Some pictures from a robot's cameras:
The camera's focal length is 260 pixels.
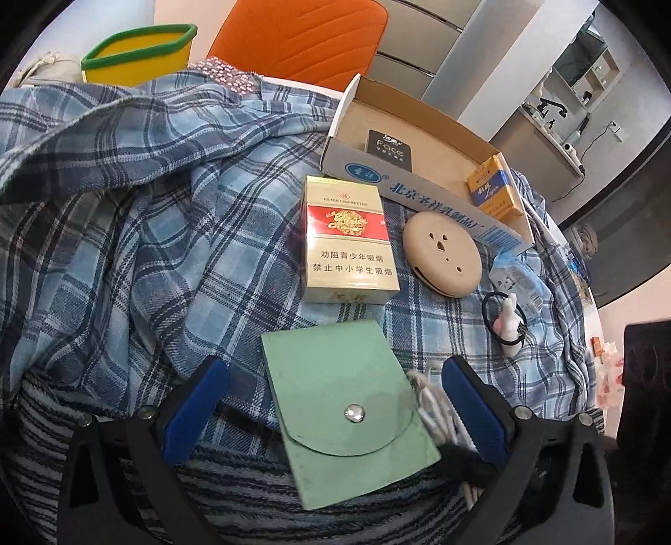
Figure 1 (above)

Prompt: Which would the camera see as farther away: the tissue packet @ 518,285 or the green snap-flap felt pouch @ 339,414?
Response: tissue packet

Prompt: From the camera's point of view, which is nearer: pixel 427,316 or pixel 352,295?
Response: pixel 352,295

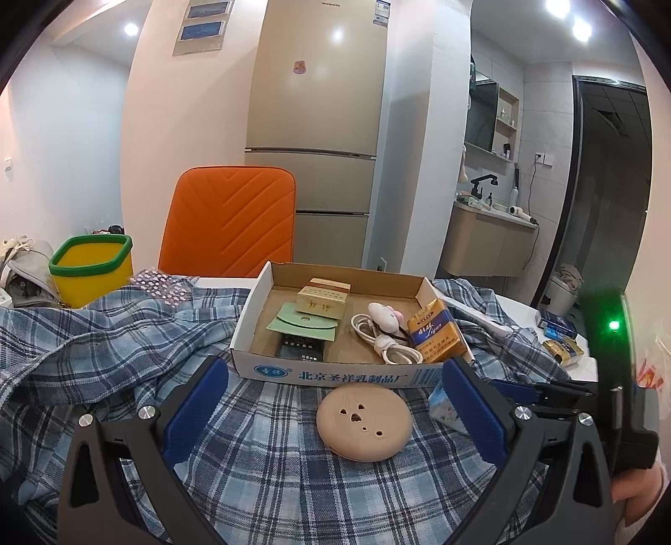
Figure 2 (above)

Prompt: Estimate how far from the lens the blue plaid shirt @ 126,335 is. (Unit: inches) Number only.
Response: 7.5

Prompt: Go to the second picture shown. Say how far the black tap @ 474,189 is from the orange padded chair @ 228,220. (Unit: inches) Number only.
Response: 67.7

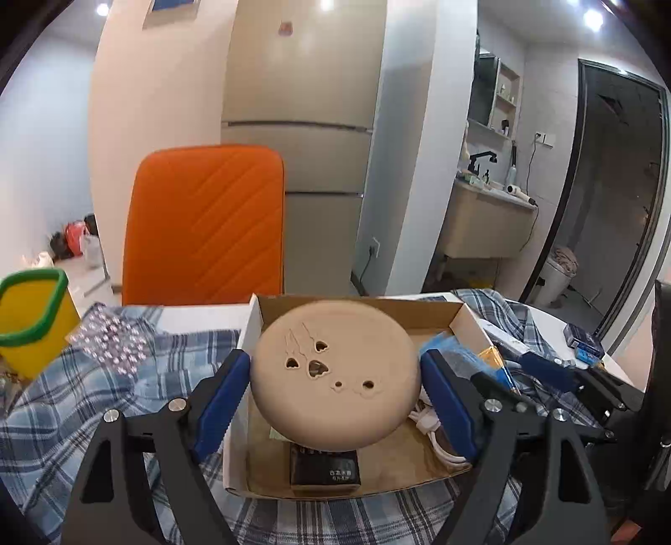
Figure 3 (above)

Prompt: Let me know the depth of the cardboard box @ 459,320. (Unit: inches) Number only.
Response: 11.2

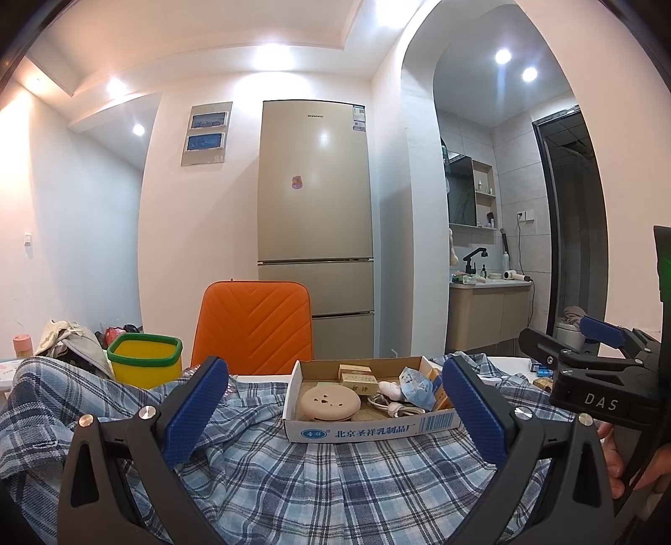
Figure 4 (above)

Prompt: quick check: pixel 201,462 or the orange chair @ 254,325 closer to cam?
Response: pixel 201,462

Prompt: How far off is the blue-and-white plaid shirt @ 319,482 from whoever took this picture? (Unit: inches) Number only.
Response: 8.4

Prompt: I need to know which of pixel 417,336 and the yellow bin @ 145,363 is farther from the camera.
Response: pixel 417,336

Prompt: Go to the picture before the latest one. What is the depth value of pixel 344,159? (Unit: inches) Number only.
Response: 32.9

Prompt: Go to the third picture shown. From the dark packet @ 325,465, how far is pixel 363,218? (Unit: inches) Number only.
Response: 59.8

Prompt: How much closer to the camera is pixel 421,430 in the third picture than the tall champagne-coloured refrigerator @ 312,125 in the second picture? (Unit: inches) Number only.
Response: 26.3

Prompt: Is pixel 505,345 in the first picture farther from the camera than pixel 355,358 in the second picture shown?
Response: Nope.

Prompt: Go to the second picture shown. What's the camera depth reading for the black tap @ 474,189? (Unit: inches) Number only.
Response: 62.7

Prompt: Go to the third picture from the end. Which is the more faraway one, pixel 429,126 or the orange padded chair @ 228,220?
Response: pixel 429,126

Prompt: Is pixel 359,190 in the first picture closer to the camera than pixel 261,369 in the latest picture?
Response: Yep.

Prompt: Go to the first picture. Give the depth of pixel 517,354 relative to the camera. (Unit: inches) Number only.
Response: 7.3

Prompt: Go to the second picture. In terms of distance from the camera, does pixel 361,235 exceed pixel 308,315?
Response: Yep.

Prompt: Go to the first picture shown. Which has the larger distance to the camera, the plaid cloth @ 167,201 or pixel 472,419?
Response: plaid cloth @ 167,201

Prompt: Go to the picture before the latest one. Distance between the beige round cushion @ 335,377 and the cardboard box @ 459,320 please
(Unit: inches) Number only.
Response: 9.4

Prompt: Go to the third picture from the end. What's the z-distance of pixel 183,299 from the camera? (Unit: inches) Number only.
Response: 12.6

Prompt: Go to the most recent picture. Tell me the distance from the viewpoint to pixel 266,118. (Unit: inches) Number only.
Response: 40.2

